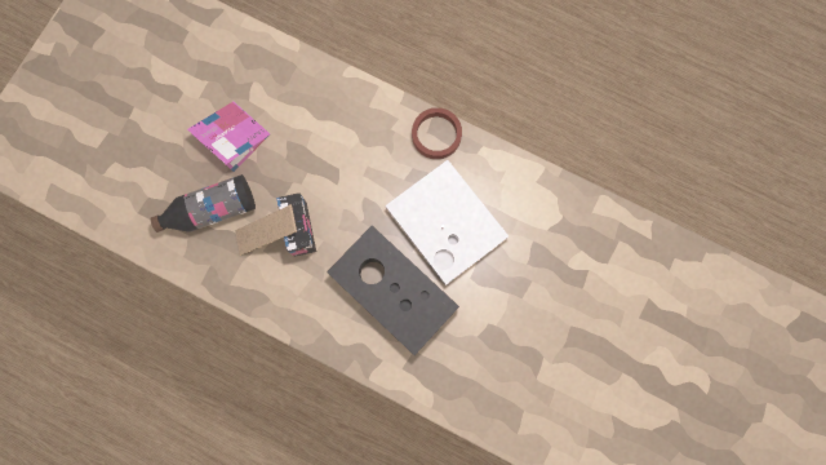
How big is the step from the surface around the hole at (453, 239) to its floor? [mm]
About 24 mm

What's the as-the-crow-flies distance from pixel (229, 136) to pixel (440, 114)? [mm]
About 404 mm

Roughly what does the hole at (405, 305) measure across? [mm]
About 23 mm

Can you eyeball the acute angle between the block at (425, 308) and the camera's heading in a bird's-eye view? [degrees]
About 47 deg

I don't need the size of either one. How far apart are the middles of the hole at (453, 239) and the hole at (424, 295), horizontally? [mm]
About 117 mm

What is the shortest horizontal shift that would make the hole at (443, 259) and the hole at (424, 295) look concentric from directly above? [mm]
About 76 mm

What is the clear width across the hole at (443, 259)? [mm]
About 38 mm

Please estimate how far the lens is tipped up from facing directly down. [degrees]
About 10 deg

